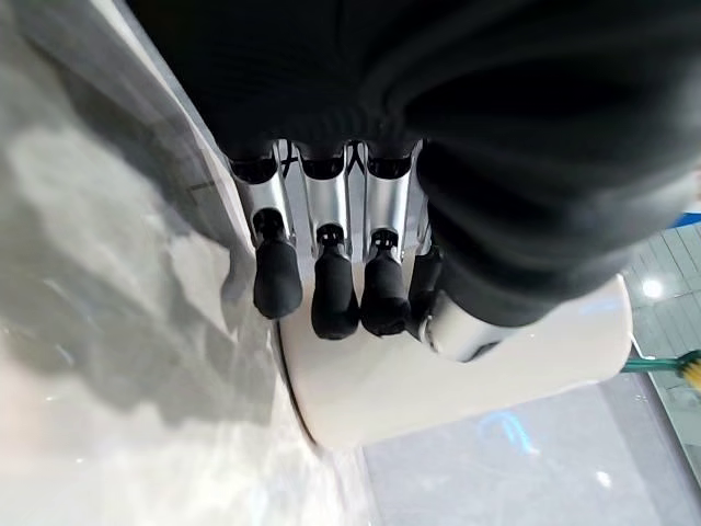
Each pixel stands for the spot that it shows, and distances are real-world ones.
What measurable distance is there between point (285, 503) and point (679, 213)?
0.443 ft

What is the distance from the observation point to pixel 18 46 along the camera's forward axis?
44mm

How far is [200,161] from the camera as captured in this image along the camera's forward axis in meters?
0.12

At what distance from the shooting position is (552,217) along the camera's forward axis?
5.2 cm

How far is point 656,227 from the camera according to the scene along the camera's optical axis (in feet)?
0.18

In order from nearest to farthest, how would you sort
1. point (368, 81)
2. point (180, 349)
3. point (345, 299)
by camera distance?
1. point (368, 81)
2. point (180, 349)
3. point (345, 299)

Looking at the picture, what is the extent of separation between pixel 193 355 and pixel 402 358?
10.1 cm

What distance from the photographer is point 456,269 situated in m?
0.07

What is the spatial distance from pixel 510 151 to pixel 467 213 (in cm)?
1.3

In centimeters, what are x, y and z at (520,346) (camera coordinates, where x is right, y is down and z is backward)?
(7.8, 3.0, -16.3)

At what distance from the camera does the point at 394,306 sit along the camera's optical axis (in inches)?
5.23

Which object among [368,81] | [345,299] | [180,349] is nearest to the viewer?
[368,81]

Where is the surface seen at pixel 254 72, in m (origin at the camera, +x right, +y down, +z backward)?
(-0.019, -0.039, -0.064)

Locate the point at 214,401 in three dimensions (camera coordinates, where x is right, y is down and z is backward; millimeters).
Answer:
(-38, 31, -89)

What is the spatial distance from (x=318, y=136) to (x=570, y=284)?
62 mm

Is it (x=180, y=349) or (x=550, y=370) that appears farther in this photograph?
(x=550, y=370)

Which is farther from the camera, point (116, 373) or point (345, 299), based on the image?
point (345, 299)

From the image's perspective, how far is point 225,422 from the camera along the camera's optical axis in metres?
0.09

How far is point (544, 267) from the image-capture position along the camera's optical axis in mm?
61

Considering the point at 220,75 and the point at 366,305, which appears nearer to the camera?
the point at 220,75

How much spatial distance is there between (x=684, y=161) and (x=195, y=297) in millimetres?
104

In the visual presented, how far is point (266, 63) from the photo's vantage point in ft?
0.20

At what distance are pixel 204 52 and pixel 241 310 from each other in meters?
0.09
